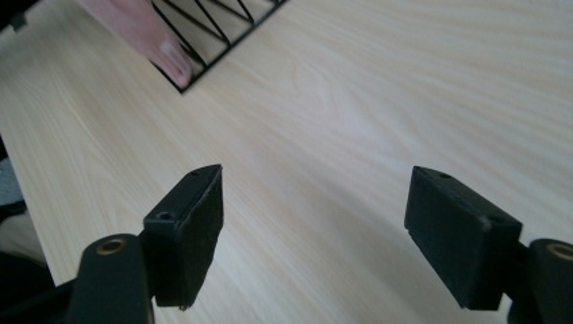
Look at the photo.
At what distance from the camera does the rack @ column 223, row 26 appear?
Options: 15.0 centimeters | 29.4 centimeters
29.4 centimeters
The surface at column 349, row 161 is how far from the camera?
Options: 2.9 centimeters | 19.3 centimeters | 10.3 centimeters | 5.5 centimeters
19.3 centimeters
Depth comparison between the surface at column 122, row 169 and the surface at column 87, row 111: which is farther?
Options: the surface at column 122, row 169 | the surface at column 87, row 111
the surface at column 87, row 111
